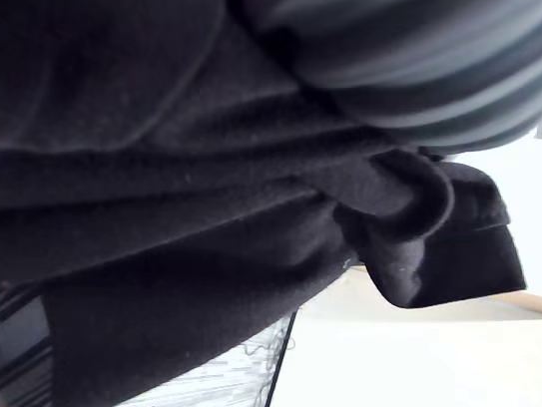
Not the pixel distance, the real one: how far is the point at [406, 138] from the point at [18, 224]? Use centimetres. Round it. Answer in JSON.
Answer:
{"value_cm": 10}
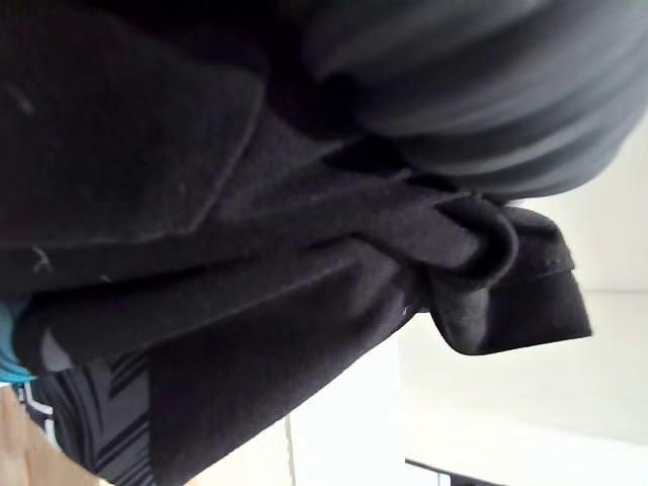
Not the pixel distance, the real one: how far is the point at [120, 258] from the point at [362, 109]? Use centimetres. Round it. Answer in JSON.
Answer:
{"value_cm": 6}
